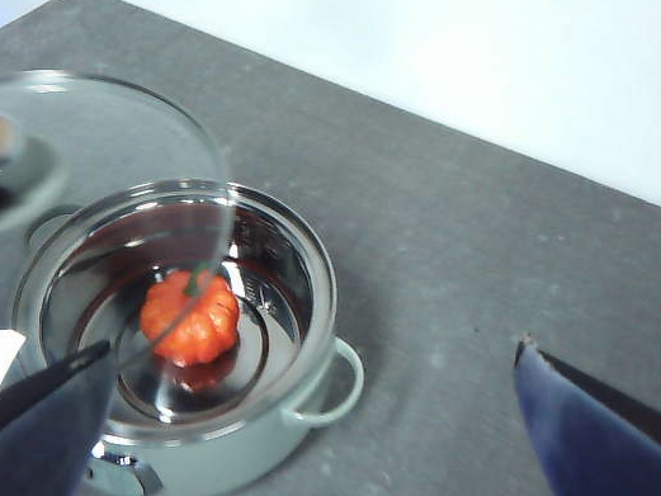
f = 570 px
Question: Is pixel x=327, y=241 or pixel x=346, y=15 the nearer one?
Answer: The nearer one is pixel x=327, y=241.

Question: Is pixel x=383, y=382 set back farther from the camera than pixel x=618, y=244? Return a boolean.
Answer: false

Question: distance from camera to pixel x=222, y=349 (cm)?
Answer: Roughly 47.3 cm.

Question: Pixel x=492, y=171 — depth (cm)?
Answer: Close to 73.2 cm.

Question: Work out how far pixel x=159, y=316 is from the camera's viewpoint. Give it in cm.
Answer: Roughly 45.5 cm from the viewpoint.

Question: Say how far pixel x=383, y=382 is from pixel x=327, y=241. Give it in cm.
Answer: Approximately 17.6 cm.

